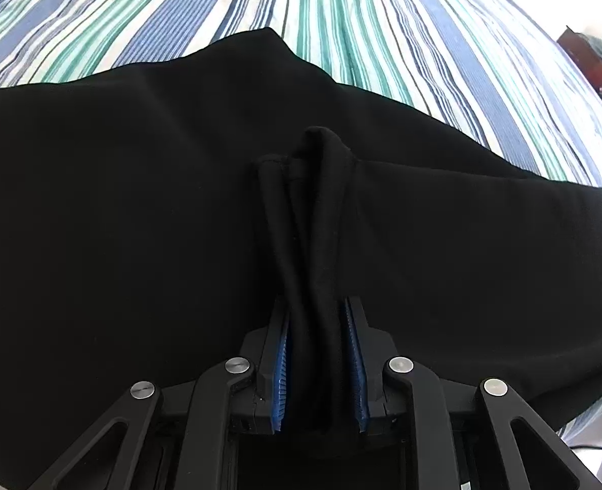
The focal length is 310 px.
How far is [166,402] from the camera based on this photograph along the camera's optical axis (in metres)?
0.07

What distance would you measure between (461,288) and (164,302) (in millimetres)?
135

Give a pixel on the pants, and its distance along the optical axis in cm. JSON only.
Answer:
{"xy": [114, 220], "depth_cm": 11.5}

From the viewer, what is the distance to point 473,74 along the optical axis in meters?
0.27

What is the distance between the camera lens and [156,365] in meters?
0.10

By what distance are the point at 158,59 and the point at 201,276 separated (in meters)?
0.17

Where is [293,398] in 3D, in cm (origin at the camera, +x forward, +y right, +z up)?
(9.8, -0.3, -5.3)

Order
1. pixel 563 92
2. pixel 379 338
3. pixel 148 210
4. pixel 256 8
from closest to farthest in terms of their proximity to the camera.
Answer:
pixel 379 338 → pixel 148 210 → pixel 256 8 → pixel 563 92

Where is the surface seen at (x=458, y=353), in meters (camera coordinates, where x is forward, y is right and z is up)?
(0.127, 0.073, -0.052)

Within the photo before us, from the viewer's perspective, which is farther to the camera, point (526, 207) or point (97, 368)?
point (526, 207)

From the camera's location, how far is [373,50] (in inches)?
9.45

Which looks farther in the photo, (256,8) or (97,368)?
(256,8)

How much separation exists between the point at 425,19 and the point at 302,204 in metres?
0.37

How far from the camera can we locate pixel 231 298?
0.391ft

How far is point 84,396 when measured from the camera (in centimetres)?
9.0

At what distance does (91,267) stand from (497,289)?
0.20 m

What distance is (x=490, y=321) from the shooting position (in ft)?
0.45

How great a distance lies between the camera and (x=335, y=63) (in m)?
0.22
